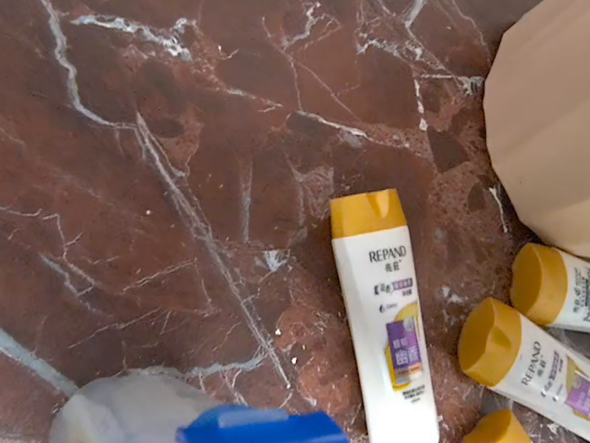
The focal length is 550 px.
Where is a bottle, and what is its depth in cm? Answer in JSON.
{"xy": [372, 246], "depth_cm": 26.5}
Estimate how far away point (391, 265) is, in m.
0.27
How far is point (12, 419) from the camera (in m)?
0.22
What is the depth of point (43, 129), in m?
0.23
